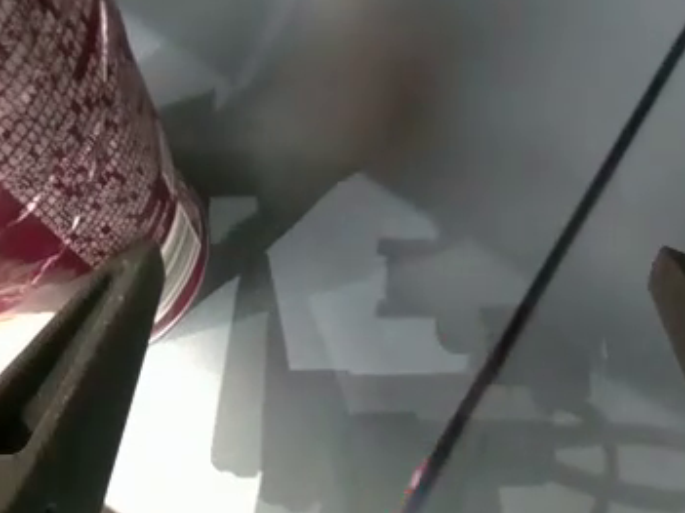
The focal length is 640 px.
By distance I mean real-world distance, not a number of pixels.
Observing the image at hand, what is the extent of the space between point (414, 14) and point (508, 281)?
0.10 m

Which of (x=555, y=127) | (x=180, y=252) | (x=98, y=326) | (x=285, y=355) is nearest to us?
(x=98, y=326)

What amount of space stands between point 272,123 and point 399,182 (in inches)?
1.82

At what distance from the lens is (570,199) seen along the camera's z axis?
0.21 meters

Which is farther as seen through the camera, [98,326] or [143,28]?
[143,28]

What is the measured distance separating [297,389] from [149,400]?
42 mm

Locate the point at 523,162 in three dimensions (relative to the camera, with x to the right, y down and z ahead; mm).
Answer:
(62, -32, 217)

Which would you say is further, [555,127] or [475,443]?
[555,127]

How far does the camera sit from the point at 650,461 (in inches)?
7.40

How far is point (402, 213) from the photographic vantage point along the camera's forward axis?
20.8 cm

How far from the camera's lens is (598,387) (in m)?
0.19

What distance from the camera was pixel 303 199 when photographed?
0.21m

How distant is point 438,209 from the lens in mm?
209

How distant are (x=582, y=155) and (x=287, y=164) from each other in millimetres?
102

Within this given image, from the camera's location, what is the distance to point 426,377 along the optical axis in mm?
191

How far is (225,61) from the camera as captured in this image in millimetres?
217

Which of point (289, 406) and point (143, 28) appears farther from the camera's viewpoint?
point (143, 28)

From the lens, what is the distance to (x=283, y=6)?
22.7 cm

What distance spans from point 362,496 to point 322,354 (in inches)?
1.68

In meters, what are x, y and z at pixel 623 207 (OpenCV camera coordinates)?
(0.096, -0.017, 0.214)

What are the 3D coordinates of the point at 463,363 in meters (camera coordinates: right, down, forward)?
(0.037, 0.033, 0.194)

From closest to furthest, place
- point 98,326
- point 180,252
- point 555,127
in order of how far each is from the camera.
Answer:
point 98,326 < point 180,252 < point 555,127

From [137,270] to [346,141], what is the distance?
0.11 meters
